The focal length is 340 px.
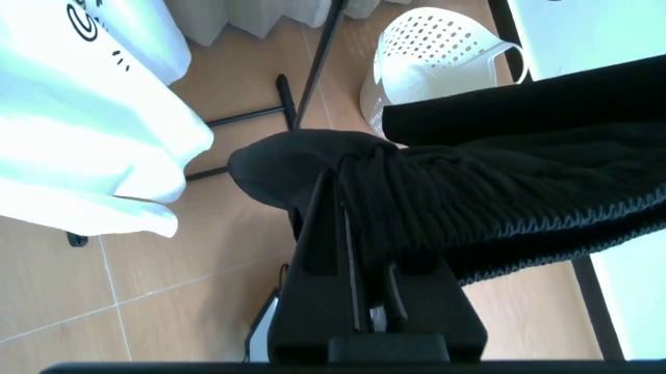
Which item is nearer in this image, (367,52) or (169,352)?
(169,352)

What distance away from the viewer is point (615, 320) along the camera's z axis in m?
1.291

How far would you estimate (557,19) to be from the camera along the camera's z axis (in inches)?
47.27

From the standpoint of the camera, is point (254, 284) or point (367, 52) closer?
point (254, 284)

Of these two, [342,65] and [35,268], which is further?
[342,65]

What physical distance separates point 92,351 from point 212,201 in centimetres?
56.7

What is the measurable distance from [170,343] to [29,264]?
0.476 metres

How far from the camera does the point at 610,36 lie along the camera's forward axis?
1056 mm

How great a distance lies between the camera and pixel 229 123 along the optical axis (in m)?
1.182

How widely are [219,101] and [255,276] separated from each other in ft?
2.039

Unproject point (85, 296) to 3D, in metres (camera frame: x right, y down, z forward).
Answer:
(-0.737, 0.337, 1.029)

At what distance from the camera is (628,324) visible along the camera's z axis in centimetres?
126.0

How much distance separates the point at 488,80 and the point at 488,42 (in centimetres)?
11.7

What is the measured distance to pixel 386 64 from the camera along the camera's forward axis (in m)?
1.284

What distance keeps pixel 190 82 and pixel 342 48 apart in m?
0.572

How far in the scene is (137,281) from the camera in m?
1.066

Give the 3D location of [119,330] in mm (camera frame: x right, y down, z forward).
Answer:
(-639, 443, 1033)

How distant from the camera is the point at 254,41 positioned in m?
1.243

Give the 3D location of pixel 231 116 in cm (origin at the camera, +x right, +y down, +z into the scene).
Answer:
(-33.6, -24.3, 118.8)

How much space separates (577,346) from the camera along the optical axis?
4.464ft

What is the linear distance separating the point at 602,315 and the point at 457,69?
3.712 feet
